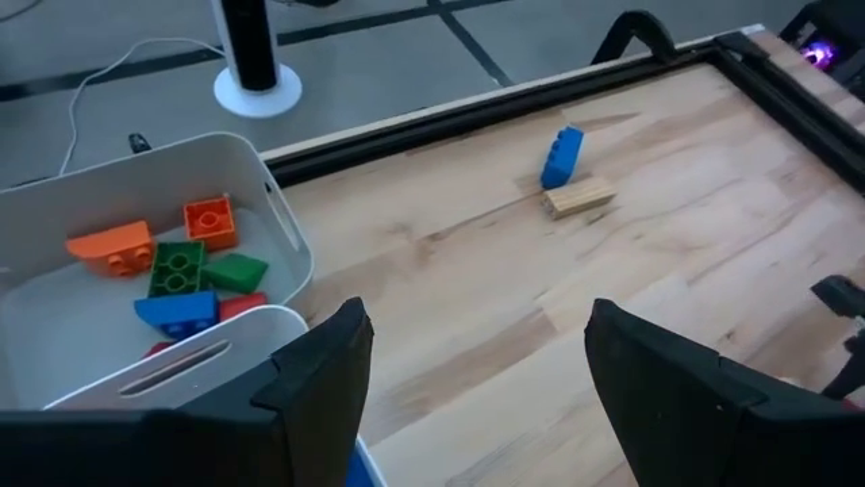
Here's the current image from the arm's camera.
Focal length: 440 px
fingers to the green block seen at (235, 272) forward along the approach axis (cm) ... 19.4
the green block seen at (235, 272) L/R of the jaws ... left
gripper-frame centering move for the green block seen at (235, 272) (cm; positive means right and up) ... [-15.6, -7.0]
